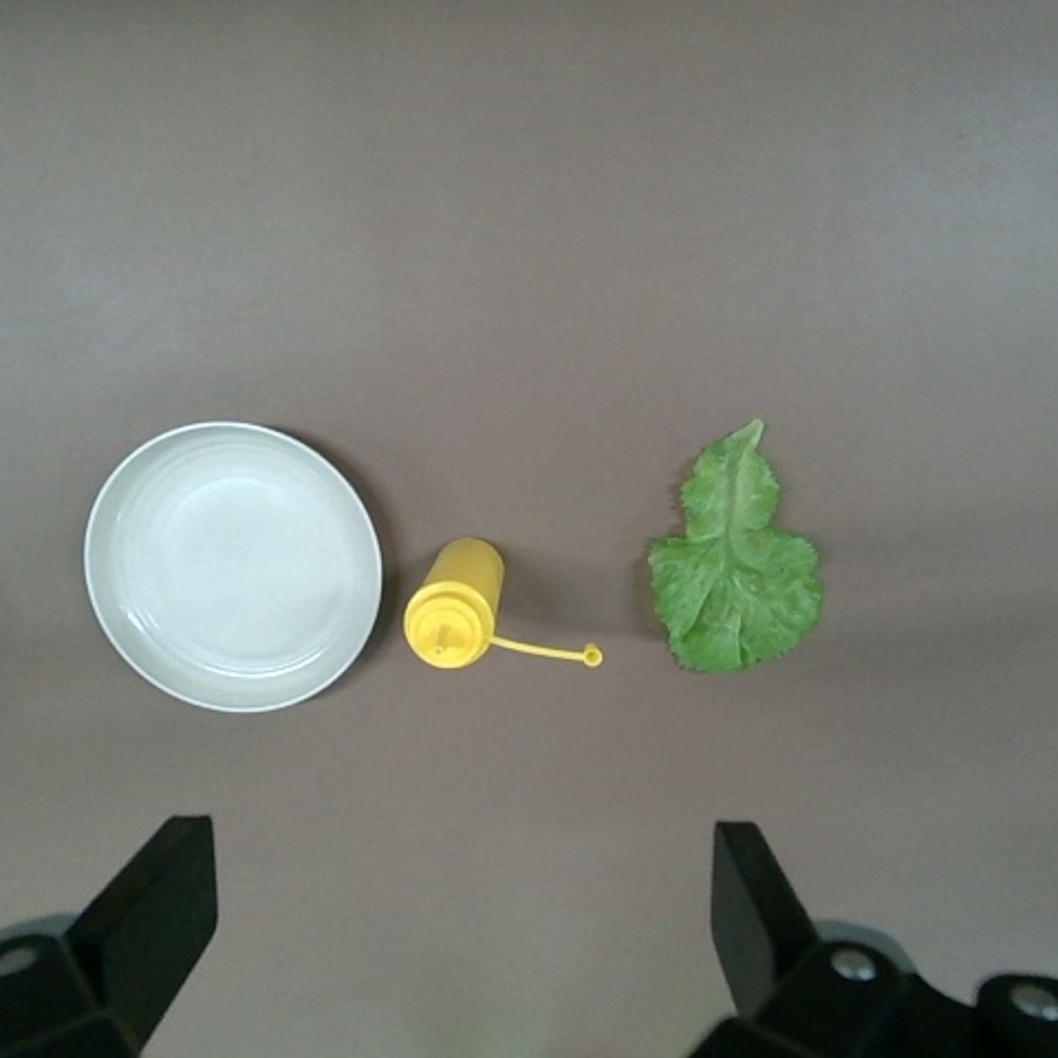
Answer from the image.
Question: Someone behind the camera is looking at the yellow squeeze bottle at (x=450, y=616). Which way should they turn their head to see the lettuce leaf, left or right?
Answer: right

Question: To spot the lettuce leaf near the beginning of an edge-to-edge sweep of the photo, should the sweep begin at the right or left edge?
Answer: right

